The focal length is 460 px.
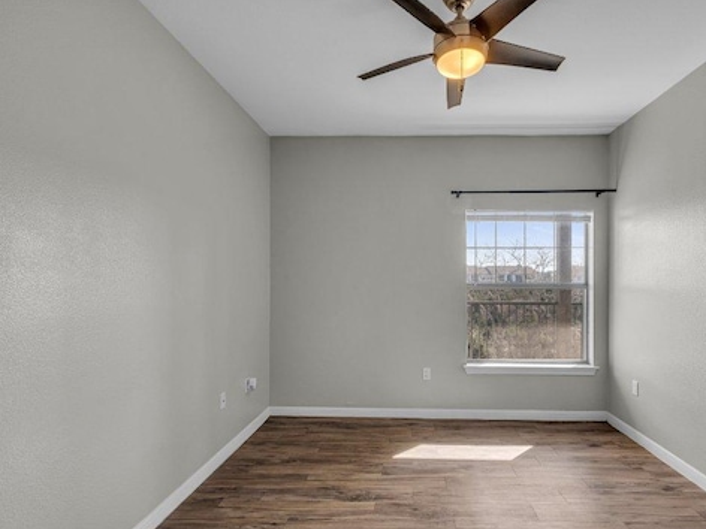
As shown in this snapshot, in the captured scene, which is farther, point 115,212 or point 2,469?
point 115,212

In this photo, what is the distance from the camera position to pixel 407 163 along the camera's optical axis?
4.30 metres

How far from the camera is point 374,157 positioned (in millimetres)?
4343

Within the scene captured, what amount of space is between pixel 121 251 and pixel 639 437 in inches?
151

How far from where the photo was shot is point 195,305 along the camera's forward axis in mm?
2963

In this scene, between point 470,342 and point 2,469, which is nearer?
point 2,469

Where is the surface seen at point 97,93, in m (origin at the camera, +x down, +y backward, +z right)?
(-0.73, -2.10, -1.08)

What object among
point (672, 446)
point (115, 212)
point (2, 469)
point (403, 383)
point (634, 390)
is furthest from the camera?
point (403, 383)

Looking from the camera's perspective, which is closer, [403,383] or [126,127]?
[126,127]

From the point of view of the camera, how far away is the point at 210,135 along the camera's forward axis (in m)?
3.19

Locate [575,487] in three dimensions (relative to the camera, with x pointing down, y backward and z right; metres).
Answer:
(1.41, -2.73, 1.40)

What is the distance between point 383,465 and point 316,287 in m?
1.78

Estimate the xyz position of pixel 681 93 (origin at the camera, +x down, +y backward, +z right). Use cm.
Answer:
(-117, -299, 225)

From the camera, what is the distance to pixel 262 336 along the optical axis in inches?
166

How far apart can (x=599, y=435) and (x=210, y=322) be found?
3.21 meters

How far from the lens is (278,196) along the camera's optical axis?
4449 millimetres

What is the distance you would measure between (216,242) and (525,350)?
2901 millimetres

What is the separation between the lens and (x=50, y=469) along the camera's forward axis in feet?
5.86

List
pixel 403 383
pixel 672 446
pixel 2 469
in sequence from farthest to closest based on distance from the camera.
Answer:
pixel 403 383, pixel 672 446, pixel 2 469

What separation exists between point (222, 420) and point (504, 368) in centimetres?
245

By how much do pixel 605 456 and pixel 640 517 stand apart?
0.88 metres

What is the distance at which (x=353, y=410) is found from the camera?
168 inches

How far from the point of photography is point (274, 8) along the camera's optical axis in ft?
7.79
